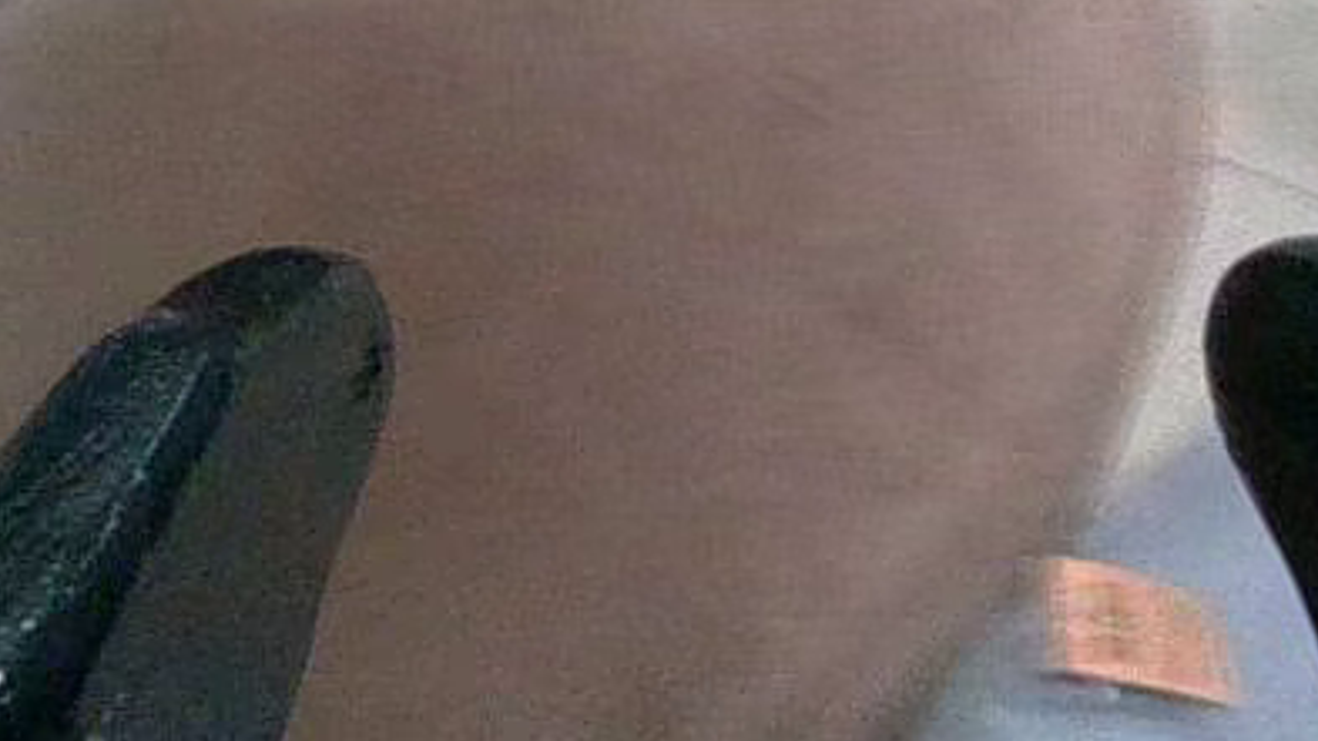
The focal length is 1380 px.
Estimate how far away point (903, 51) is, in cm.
54.3
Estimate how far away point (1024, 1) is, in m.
0.571
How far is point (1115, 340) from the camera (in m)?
0.508
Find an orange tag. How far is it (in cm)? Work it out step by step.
Location: (1128, 625)
Edge pixels: (1042, 612), (1226, 649)
Span in pixels = √((1226 - 1042)² + (649 - 612)²) = 188 px
Actual span ≈ 5.9 cm
Depth = focal length · actual span / span in pixels = 1380 · 5.9 / 188 = 43.3 cm
